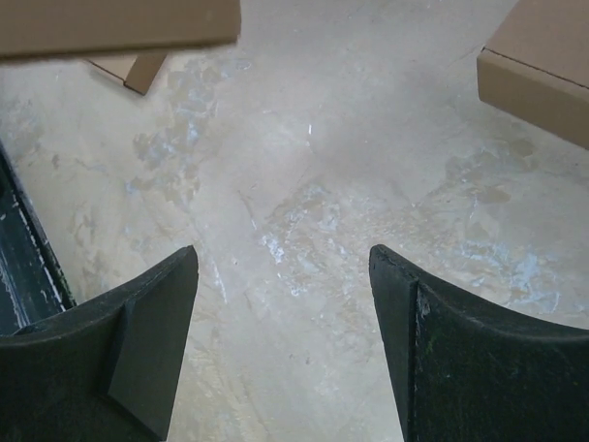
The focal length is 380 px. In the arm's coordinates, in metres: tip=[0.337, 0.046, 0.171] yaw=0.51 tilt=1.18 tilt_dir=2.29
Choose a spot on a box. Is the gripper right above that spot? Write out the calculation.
Box: pixel (534, 63)
Going straight down, the gripper lands at: (383, 279)
Gap right in the image ≈ 0.108 m
Gap up in the image ≈ 0.111 m
Image right, in the arm's axes = (cos(yaw), sin(yaw)) = (cos(0.51), sin(0.51)) = (0.873, 0.488)
Image up, in the arm's axes = (-sin(yaw), cos(yaw)) = (-0.488, 0.873)
Move = gap right × image right + gap up × image up = 0.108 × (0.873, 0.488) + 0.111 × (-0.488, 0.873) = (0.040, 0.150) m
Target = tip + move = (0.337, 0.046) + (0.040, 0.150) = (0.377, 0.196) m
Distance to move = √(0.040² + 0.150²) = 0.155 m
Lined up (within 0.02 m)? 0.155 ≥ 0.02, so no
